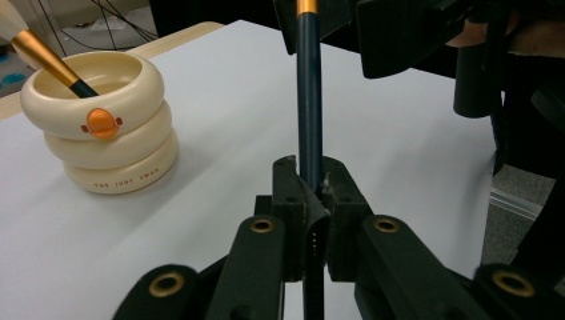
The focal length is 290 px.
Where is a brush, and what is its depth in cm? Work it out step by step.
Location: (36, 54)
Edges: (31, 64), (49, 47)
Span in pixels = √((49 - 31)² + (64 - 47)²) = 25 px
Real span ≈ 2.0 cm
Distance = focal length · real span / span in pixels = 290 · 2.0 / 25 = 23.2 cm
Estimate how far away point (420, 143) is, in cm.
34.7
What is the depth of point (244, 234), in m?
0.07
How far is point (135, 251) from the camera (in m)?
0.23
